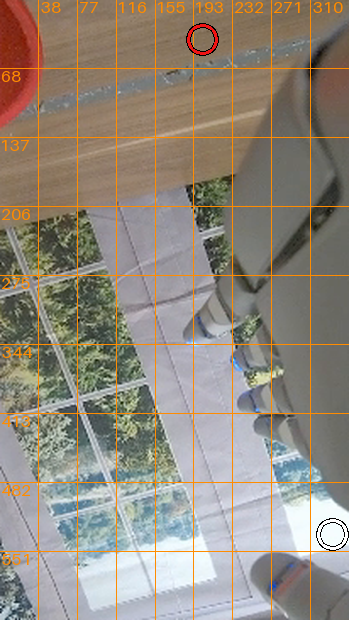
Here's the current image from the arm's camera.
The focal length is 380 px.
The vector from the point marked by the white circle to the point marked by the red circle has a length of 27.2 inches.
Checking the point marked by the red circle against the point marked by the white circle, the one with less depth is the point marked by the red circle.
